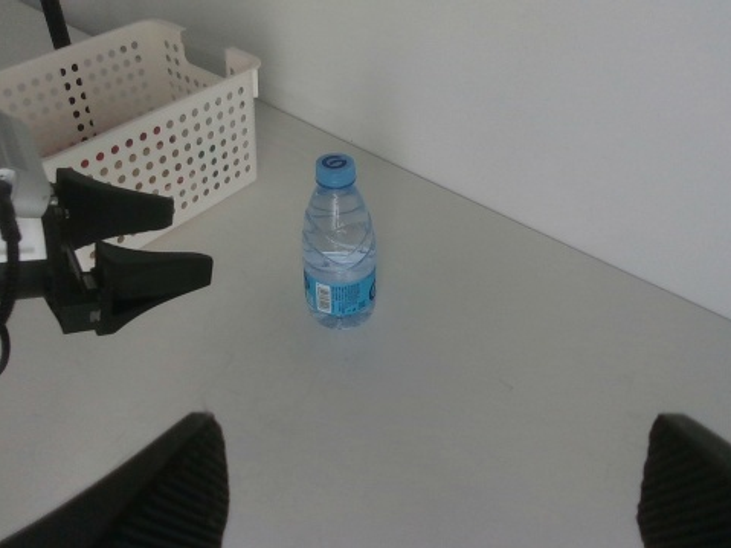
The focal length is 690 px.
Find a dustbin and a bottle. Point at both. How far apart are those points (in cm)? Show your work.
Dustbin: pixel (127, 106), depth ≈ 82.8 cm
Bottle: pixel (338, 241), depth ≈ 57.1 cm
Offset in the image plane ≈ 32.5 cm
Depth offset = 82.8 − 57.1 = 25.7 cm
Distance = √(offset in the image plane² + depth offset²) = √(32.5² + 25.7²) = 41.4 cm
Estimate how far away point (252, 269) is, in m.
0.699
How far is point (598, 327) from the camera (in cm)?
64.8
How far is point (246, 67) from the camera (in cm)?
74.1
